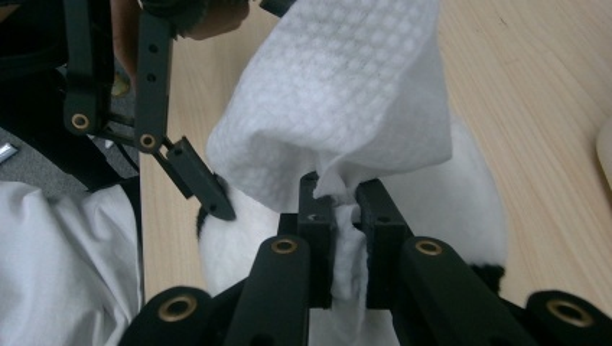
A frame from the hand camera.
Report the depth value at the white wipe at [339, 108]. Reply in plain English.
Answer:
The distance from the camera to the white wipe at [339, 108] is 7.7 centimetres.
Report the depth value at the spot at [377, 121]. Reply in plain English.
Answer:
The distance from the camera to the spot at [377, 121] is 7.8 centimetres.
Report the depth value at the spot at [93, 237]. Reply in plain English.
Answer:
The distance from the camera to the spot at [93, 237] is 30.2 centimetres.
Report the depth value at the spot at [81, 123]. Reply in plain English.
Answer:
The distance from the camera to the spot at [81, 123] is 11.2 centimetres.
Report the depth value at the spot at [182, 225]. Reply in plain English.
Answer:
The distance from the camera to the spot at [182, 225] is 23.3 centimetres.
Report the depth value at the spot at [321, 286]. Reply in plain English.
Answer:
The distance from the camera to the spot at [321, 286] is 7.7 centimetres.
